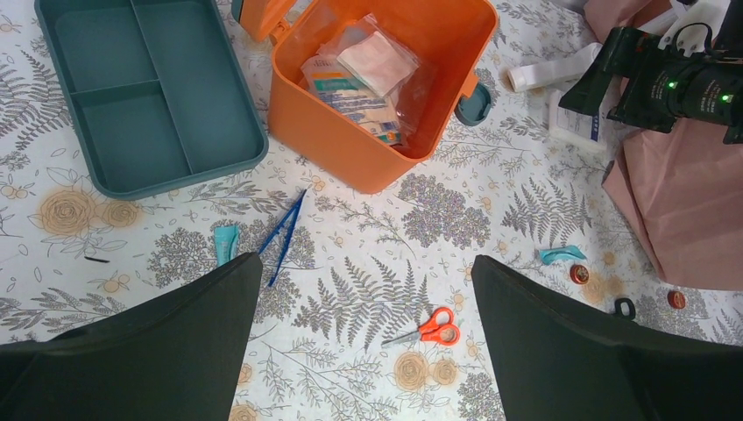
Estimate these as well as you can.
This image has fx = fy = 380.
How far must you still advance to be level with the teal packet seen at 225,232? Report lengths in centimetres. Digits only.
14.3
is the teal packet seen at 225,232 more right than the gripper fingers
No
